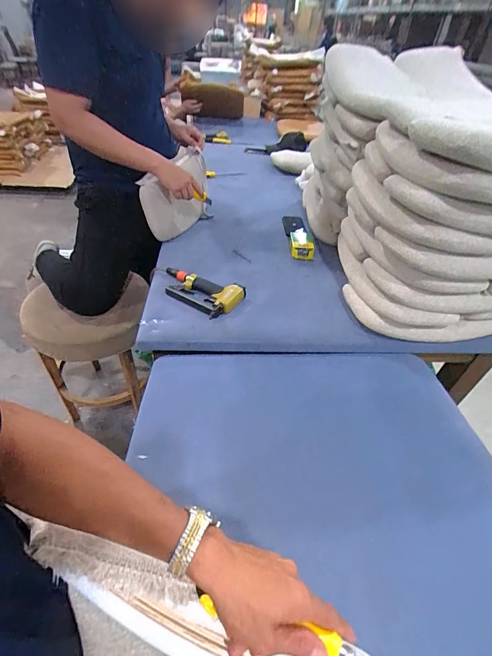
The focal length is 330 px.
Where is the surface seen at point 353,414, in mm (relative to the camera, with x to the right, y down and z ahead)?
(247, 198, 765)

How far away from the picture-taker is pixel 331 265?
109.8 centimetres

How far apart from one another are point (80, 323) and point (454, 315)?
3.716ft

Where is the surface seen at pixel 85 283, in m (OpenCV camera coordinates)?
(-0.729, -0.204, 1.512)

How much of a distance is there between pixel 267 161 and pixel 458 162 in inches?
59.34

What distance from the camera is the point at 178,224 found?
1276 millimetres

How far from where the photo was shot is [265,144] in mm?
2192

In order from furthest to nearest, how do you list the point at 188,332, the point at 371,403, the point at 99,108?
the point at 99,108 → the point at 188,332 → the point at 371,403

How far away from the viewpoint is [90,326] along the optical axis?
114.9 centimetres

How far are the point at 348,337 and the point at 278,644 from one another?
0.71 meters

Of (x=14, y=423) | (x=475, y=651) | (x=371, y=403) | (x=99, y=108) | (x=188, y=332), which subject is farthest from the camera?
(x=99, y=108)

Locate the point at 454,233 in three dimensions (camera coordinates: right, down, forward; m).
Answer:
(0.401, -0.183, 0.641)

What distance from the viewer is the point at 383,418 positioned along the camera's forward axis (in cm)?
76.5

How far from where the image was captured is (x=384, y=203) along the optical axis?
2.522 feet

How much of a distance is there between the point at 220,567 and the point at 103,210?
122.6 centimetres

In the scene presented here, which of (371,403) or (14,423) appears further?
(371,403)

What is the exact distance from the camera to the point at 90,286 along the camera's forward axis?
5.019 feet

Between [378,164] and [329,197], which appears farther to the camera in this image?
[329,197]

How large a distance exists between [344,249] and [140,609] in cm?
96.0

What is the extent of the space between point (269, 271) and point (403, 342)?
0.47 m

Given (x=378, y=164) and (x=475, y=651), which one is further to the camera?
(x=378, y=164)

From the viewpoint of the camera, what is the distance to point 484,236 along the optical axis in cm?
64.7

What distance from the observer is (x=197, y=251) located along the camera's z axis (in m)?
1.27
